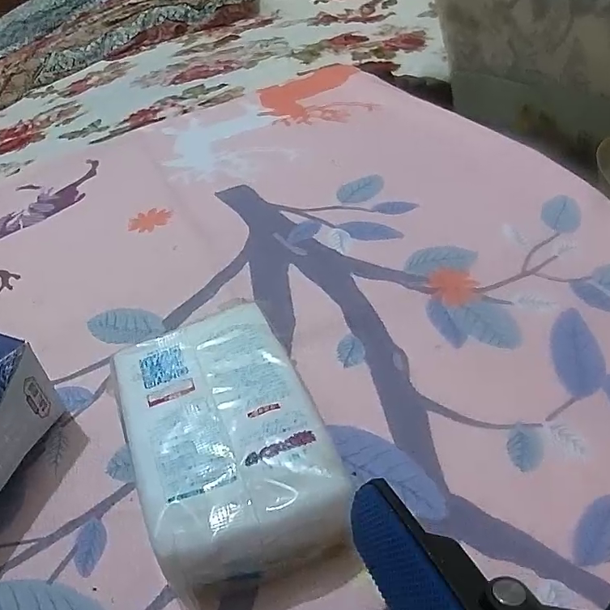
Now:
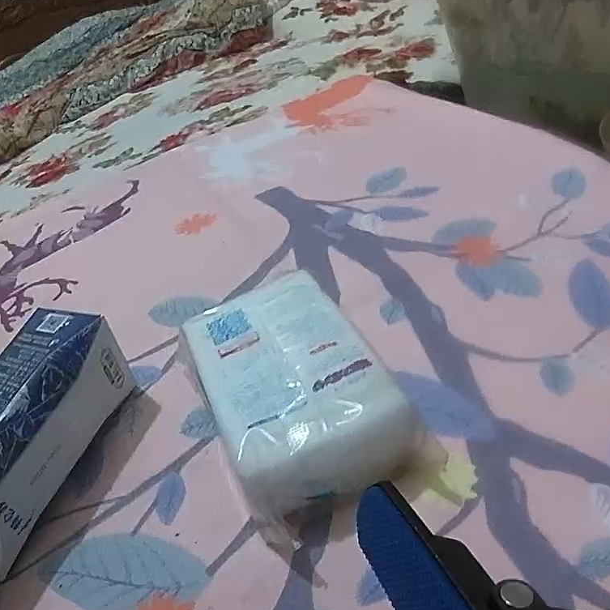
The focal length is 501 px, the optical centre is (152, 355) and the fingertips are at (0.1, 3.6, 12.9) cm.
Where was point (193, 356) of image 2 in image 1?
[121, 396]
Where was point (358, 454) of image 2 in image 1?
[286, 540]
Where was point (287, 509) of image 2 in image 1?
[206, 585]
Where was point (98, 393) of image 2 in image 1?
[20, 424]
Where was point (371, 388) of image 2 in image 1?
[309, 470]
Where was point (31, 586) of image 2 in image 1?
out of view
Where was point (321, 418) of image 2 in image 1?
[249, 500]
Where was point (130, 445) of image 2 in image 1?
[54, 480]
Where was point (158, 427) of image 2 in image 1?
[84, 463]
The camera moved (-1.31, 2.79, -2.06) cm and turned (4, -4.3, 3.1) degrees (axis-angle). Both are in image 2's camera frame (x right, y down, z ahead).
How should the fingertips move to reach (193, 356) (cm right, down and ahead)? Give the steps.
In image 1: (121, 396)
Lens distortion: small
Without the rotation = (121, 396) rotated by (-4, 4.3, -3.1) degrees = (162, 432)
Shift in y = 432 - 356 = 76 px
Pixels from centre = 432 - 355 = 77 px
Depth = (focal length · move down - pixels from centre · move ahead) / shift = (501 · 2.79 - 77 · (-2.06)) / 76 = (1397.79 - (-158.62)) / 76 = 1556.41 / 76 = 20.5 cm
Right of the camera = (x - centre x) · depth / focal length = (193 - 152) · 20.5 / 501 = 1.7 cm
Down from the camera = (y - centre y) · depth / focal length = (356 - 355) · 20.5 / 501 = 0.0 cm
Offset = (right, down, depth) - fingertips = (1.7, 0.0, 20.5) - (0.1, 3.6, 12.9) = (1.6, -3.6, 7.6) cm
Between the fingers? no
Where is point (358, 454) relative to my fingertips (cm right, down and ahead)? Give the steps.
In image 1: (286, 540)
Lens distortion: significant, but it mostly cancels in the depth
Without the rotation = (286, 540) rotated by (-4, 4.3, -3.1) degrees = (343, 577)
Shift in y = 577 - 454 = 123 px
Pixels from centre = 577 - 355 = 222 px
Depth = (focal length · move down - pixels from centre · move ahead) / shift = (501 · 2.79 - 222 · (-2.06)) / 123 = (1397.79 - (-457.32)) / 123 = 1855.11 / 123 = 15.1 cm
Right of the camera ≈ 6.7 cm
Down from the camera ≈ 3.2 cm
Offset = (right, down, depth) - fingertips = (6.7, 3.2, 15.1) - (0.1, 3.6, 12.9) = (6.6, -0.4, 2.2) cm
Between the fingers? no
